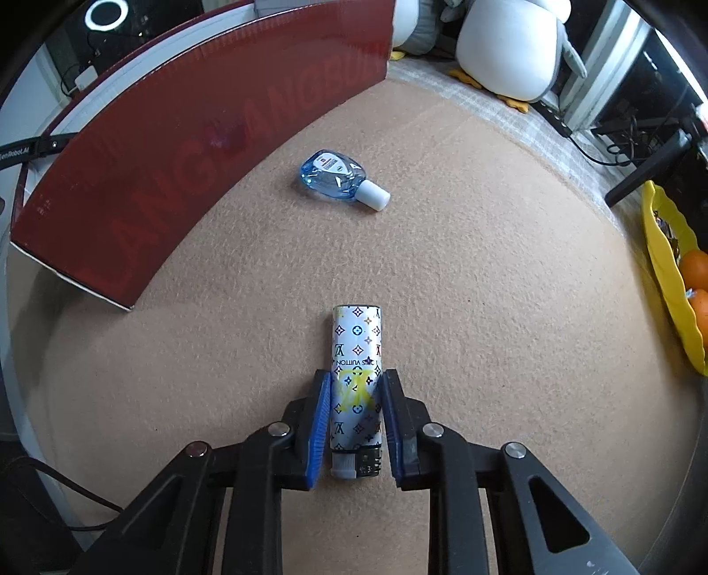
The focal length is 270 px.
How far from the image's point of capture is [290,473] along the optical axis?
0.06 m

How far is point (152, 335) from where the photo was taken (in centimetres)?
12.9

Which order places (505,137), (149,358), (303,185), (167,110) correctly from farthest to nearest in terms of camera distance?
(505,137) > (303,185) > (149,358) > (167,110)

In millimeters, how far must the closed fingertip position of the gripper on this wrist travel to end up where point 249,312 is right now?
66

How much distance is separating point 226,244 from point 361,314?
92 mm

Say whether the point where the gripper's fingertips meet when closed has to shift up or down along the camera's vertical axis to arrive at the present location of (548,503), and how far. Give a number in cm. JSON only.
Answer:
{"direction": "down", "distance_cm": 1.7}

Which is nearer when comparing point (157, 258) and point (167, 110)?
point (167, 110)

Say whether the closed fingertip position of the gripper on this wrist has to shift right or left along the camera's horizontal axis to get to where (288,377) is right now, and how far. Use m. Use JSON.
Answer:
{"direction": "left", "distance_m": 0.034}

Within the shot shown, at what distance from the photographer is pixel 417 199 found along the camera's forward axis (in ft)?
0.53

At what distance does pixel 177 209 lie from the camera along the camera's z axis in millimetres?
128

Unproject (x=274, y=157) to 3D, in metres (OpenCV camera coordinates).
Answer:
(-0.058, -0.107, 0.168)

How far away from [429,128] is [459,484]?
236 mm

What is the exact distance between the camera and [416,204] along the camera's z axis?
16.0 cm

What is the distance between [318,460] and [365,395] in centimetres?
4.3

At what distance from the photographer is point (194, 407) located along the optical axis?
119 millimetres

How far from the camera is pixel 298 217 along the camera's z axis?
0.503ft

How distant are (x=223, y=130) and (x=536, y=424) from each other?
24.9 cm

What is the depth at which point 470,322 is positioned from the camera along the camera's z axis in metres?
0.14

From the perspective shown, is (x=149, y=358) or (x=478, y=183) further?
(x=478, y=183)

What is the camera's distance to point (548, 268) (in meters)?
0.15

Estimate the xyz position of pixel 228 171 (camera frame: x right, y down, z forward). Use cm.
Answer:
(-8.1, -8.7, 14.6)

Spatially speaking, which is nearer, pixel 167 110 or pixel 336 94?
pixel 167 110

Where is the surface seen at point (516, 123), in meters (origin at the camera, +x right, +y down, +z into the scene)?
(0.173, -0.198, 0.206)

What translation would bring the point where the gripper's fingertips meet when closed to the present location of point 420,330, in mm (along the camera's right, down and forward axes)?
(32, -24, 7)

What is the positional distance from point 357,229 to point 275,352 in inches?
3.22

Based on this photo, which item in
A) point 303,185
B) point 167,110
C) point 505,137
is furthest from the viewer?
point 505,137

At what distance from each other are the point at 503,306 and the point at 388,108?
19.0cm
